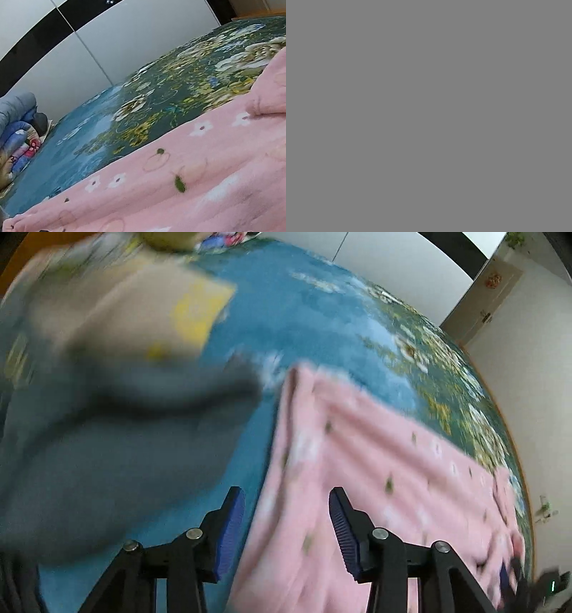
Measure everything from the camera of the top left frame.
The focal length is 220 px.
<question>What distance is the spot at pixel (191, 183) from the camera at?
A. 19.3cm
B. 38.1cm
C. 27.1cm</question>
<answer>A. 19.3cm</answer>
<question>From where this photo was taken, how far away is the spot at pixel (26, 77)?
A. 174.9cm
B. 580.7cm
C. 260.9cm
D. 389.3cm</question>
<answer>A. 174.9cm</answer>
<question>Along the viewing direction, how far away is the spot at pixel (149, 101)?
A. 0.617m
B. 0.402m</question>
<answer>A. 0.617m</answer>
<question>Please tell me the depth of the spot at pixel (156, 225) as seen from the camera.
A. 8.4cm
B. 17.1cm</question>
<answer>B. 17.1cm</answer>
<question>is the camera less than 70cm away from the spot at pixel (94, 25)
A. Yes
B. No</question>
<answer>B. No</answer>
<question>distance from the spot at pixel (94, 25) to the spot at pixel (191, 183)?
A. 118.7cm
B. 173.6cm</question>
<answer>B. 173.6cm</answer>
